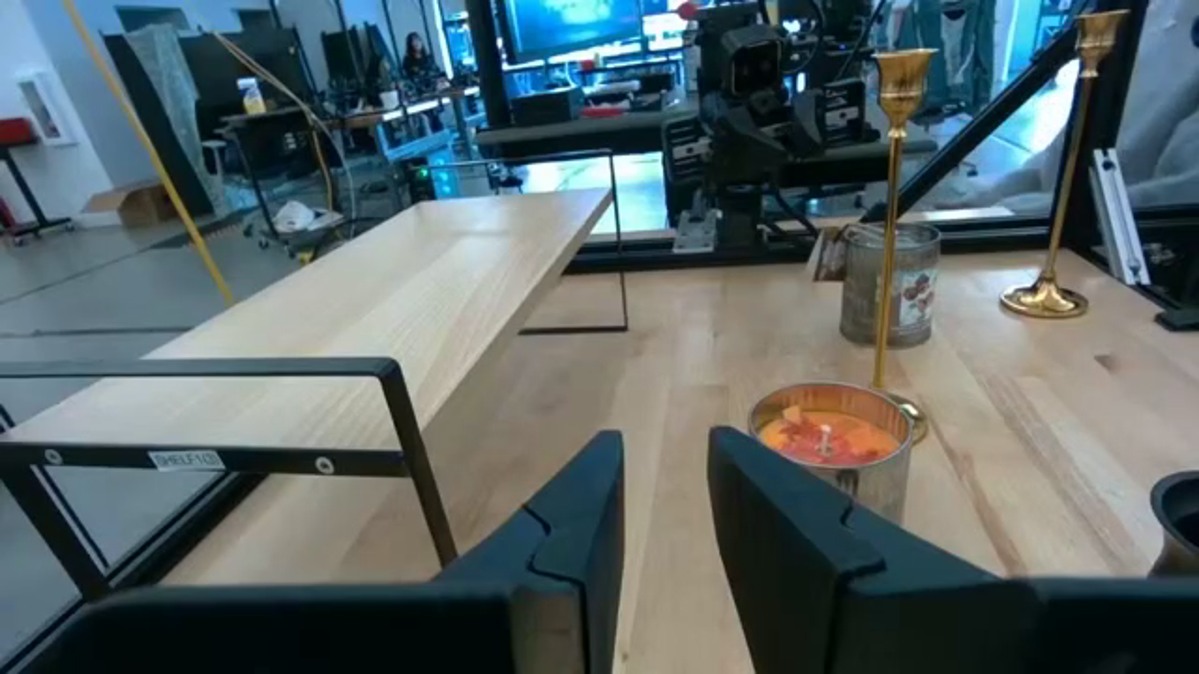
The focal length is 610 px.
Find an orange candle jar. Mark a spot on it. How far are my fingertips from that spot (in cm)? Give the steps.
Where the fingertips would meet: at (661, 449), depth ≈ 11.0 cm
Orange candle jar: at (830, 424), depth ≈ 31.3 cm
Forward = object depth - fingertip depth = 31.3 - 11.0 = 20.3 cm
Right of the fingertips ≈ 10.7 cm
Down from the fingertips ≈ 2.3 cm
Straight-line distance = sqrt(forward^2 + right^2 + down^2) = sqrt(20.3^2 + 10.7^2 + 2.3^2) = 23.1 cm
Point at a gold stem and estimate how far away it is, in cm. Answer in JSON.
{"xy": [1089, 81], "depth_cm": 52.5}
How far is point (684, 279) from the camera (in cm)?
72.0
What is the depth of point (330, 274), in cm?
41.6
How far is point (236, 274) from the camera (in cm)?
371.6
